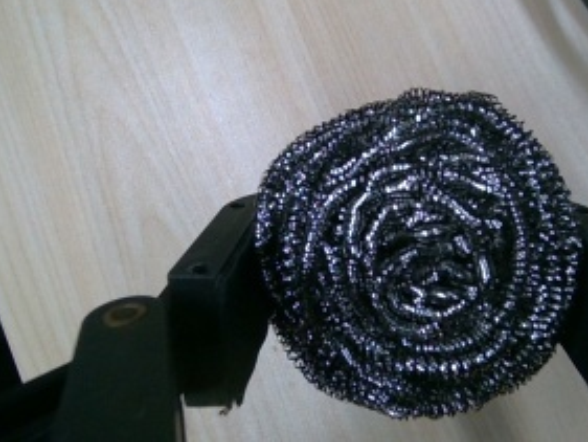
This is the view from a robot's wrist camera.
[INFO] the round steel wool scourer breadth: 5 cm
